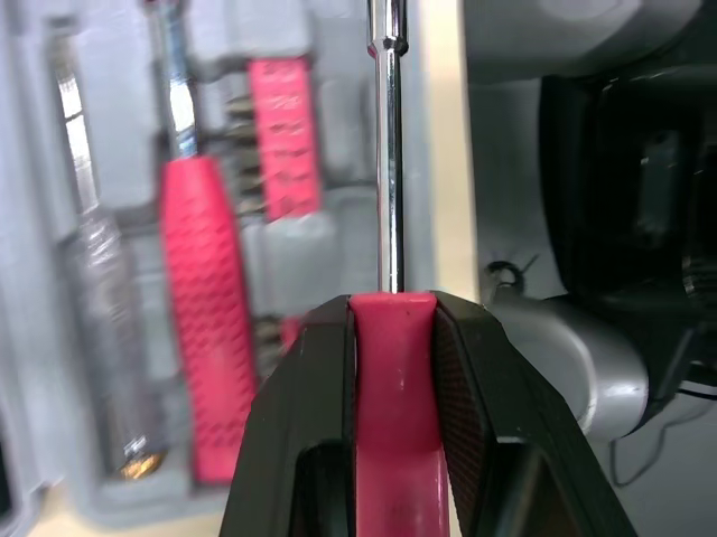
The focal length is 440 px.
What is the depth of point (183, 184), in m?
0.129
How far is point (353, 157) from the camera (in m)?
0.142
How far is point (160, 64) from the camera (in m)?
0.126
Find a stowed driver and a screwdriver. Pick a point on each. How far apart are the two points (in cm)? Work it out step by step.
Stowed driver: at (207, 280), depth ≈ 13.4 cm
Screwdriver: at (392, 337), depth ≈ 8.5 cm
Gap in the image plane ≈ 5.3 cm
Depth gap = 13.4 − 8.5 = 4.9 cm
Straight-line distance = √(gap in the image plane² + depth gap²) = √(5.3² + 4.9²) = 7.2 cm
